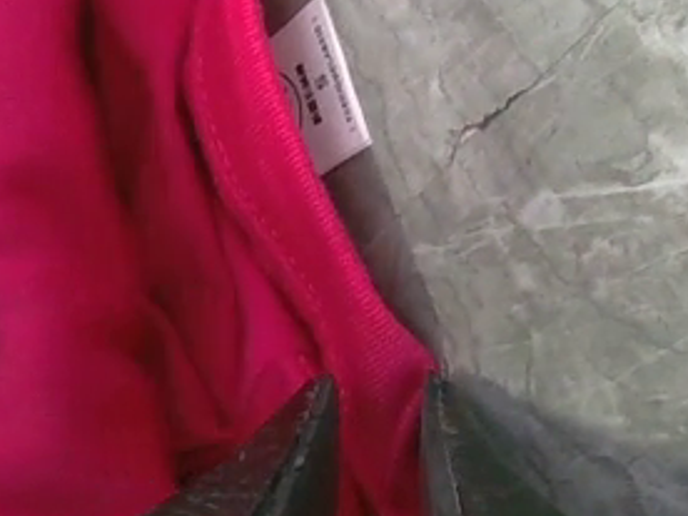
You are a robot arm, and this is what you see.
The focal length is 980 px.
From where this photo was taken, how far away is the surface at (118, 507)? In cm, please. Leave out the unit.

18.4

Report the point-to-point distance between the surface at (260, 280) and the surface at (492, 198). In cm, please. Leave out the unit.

5.0

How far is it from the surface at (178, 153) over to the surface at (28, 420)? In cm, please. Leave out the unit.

5.5

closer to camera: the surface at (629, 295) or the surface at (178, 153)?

surface at (629, 295)

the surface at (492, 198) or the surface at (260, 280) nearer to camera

surface at (492, 198)

